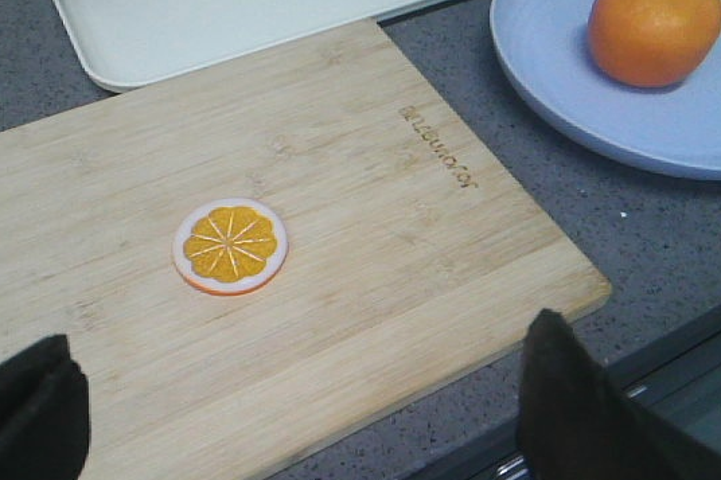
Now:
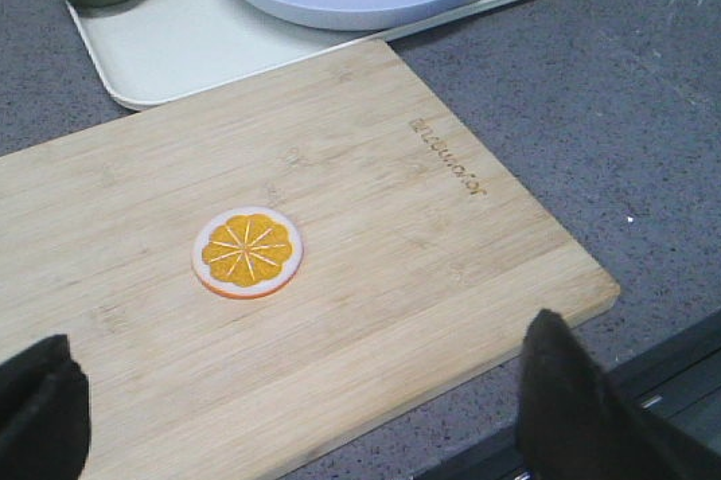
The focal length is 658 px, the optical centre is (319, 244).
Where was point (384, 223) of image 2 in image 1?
[372, 217]
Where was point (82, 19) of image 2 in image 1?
out of view
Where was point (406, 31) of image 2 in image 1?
[399, 11]
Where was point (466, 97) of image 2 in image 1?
[458, 83]
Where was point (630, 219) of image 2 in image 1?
[623, 215]
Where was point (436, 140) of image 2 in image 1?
[427, 129]
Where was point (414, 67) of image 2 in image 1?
[406, 50]
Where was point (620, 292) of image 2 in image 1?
[612, 291]
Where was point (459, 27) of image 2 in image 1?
[452, 8]
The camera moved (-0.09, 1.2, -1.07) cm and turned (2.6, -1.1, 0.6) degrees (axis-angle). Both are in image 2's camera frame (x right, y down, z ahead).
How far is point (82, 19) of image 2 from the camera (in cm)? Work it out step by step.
Same point in image 1: out of view, so can't triangulate
Estimated depth ≈ 49.3 cm
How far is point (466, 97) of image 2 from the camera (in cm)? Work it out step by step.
Same point in image 1: (458, 83)
Lens distortion: small
Without the rotation = (458, 83) rotated by (-2.6, 1.1, -0.6) degrees = (468, 112)
Parallax in y = 112 − 97 = 15 px
Pixels from centre = 112 − 244 = -132 px
Depth = (focal length × move down − pixels from centre × move ahead) / parallax = (658 × 1.2 − (-132) × (-1.07)) / 15 = (789.6 − 141.24) / 15 = 648.36 / 15 = 43.2 cm
